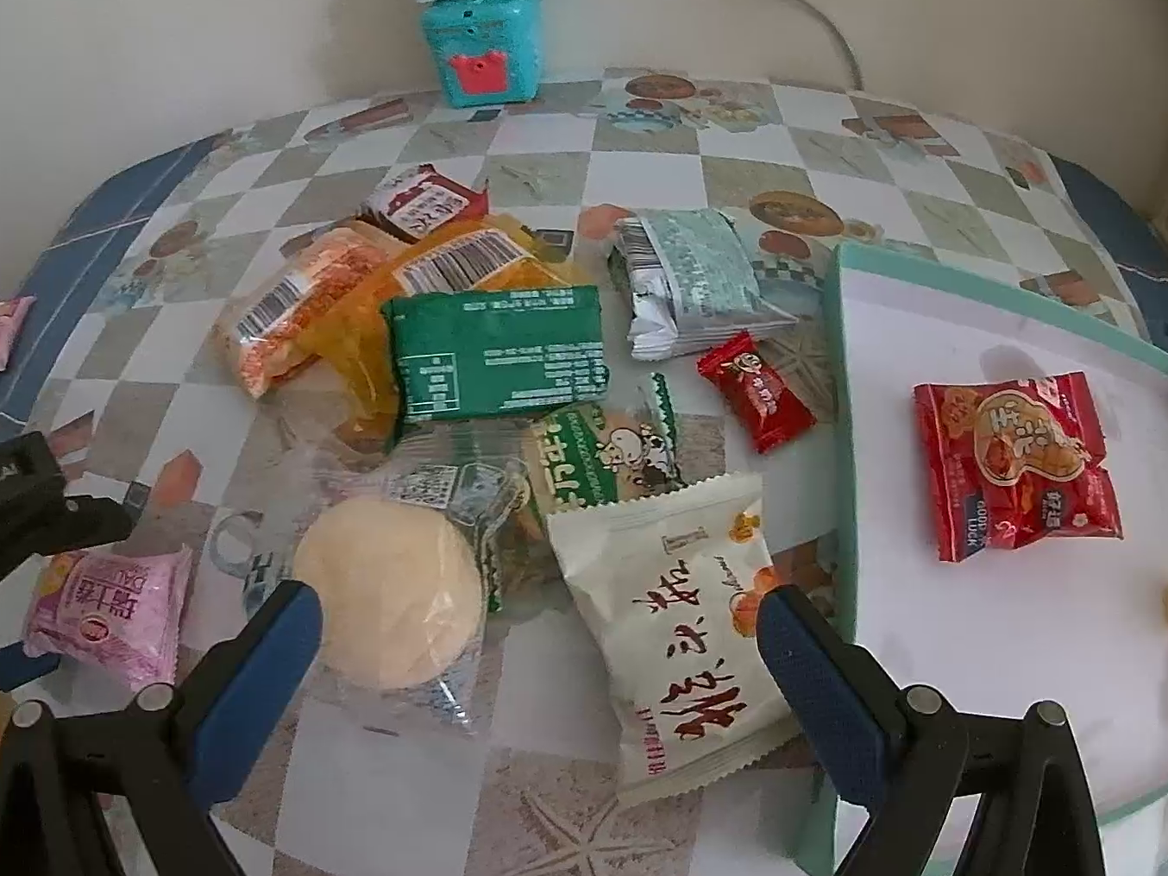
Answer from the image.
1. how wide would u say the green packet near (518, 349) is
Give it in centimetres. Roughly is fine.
4 centimetres
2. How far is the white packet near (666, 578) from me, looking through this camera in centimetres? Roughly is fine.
14 centimetres
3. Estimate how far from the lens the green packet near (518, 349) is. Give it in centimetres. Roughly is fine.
17 centimetres
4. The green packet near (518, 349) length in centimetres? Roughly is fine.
7 centimetres
